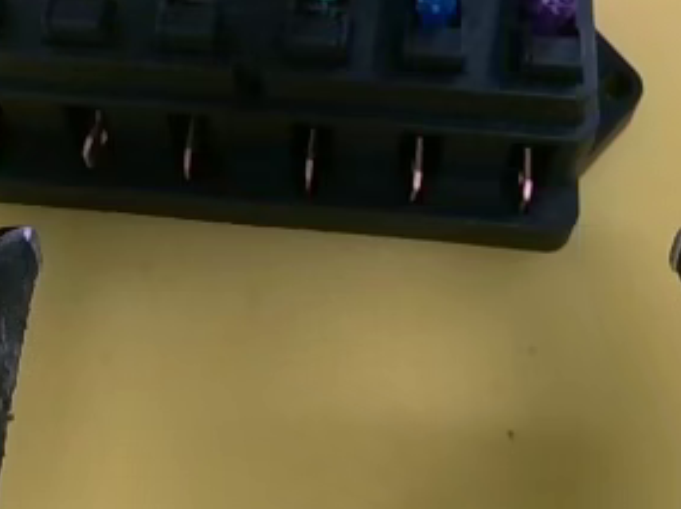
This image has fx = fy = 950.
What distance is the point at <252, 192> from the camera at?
About 133 millimetres
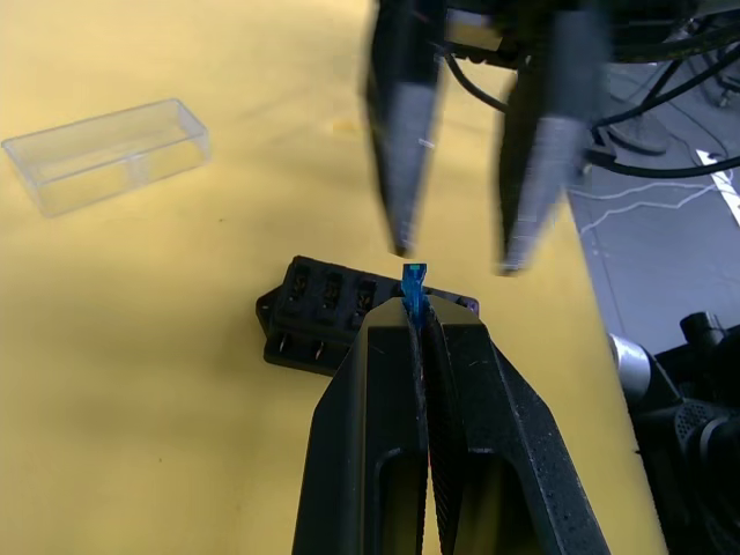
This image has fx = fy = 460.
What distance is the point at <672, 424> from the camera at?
About 329 millimetres
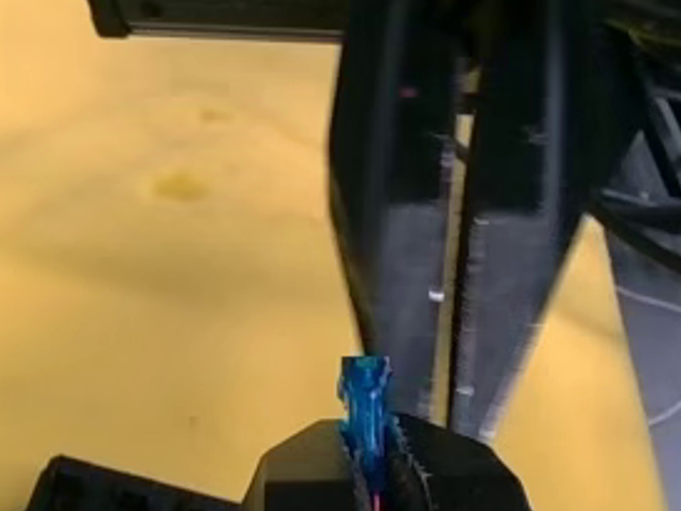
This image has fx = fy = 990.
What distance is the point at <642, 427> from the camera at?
About 326 millimetres
